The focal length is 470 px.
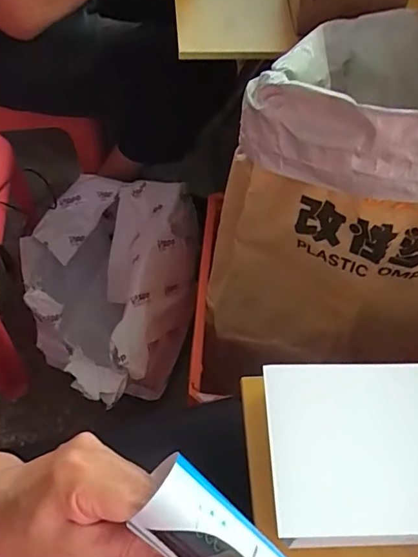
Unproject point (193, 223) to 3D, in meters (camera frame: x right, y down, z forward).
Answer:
(-0.034, -0.122, 1.043)

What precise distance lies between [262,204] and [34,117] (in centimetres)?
59.9

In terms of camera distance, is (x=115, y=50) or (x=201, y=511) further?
(x=115, y=50)

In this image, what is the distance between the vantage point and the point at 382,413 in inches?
14.54

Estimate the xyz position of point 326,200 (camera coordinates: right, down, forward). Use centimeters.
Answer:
(13.3, -8.8, 53.4)

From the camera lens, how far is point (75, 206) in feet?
3.417

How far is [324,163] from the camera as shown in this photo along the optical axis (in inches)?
19.62

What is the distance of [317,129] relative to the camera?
1.560ft

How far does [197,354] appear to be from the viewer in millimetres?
738

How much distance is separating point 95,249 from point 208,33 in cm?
55.6

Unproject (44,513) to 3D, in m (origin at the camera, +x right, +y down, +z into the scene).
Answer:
(-0.086, 0.123, 0.246)

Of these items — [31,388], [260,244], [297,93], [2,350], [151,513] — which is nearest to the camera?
[151,513]

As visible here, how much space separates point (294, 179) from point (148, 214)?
0.511 m

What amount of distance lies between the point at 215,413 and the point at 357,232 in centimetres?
25.5

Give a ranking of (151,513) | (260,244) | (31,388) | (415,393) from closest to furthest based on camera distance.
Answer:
(151,513) < (415,393) < (260,244) < (31,388)

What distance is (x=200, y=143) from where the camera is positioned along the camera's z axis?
1147mm

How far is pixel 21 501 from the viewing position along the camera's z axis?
255 mm

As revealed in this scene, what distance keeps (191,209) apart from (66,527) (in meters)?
0.851

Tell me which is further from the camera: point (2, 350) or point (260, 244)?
point (2, 350)

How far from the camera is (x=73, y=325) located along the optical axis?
1228mm

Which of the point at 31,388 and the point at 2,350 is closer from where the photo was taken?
the point at 2,350

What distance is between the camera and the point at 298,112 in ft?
1.621

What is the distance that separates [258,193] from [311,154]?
0.106 m
